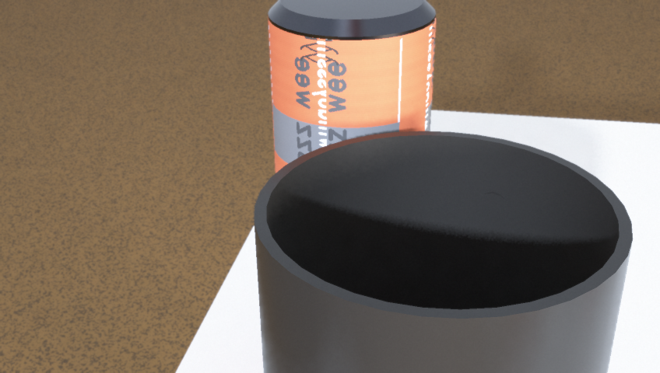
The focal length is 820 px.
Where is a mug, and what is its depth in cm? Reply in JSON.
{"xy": [438, 255], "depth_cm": 25.7}
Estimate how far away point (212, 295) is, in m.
0.876
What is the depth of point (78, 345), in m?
0.805
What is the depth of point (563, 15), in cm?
179.2
